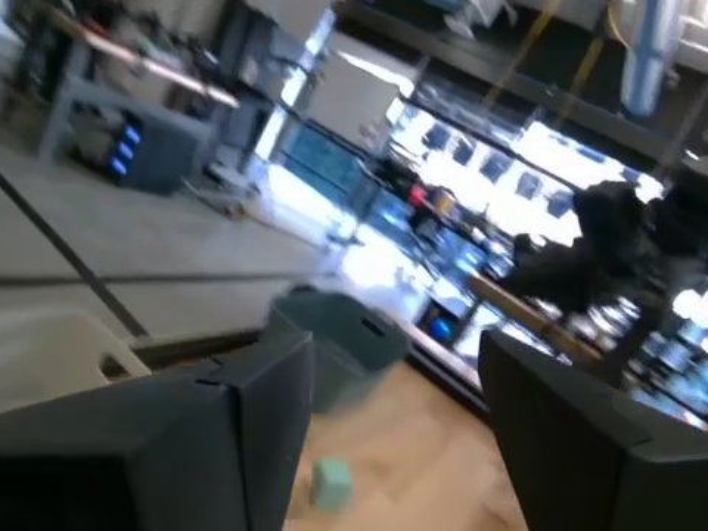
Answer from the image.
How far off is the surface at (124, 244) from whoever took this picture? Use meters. It's about 2.638 meters away.
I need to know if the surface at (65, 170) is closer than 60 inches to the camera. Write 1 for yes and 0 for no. 0
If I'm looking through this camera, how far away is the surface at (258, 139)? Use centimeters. About 472.9 centimeters.
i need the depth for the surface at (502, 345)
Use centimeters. 9.4 centimeters from the camera.
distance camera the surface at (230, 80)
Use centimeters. That's 404.0 centimeters.
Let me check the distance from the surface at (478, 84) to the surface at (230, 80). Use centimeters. That's roughly 218.0 centimeters.
